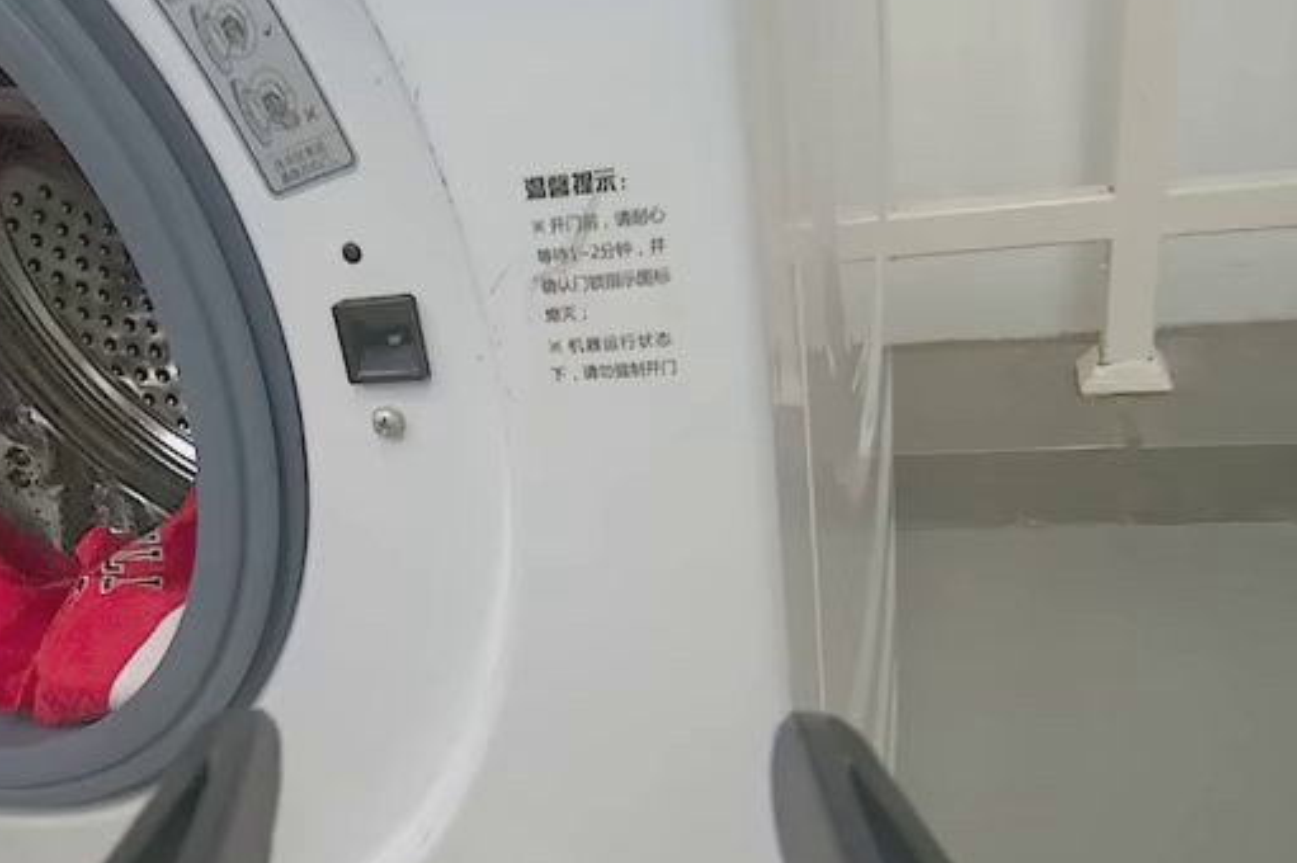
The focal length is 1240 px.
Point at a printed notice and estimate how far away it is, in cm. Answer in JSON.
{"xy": [605, 260], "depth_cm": 25.2}
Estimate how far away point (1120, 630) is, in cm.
82.8
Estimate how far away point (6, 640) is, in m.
0.47
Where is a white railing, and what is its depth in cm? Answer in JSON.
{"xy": [1158, 209], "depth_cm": 88.7}
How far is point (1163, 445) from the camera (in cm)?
88.8
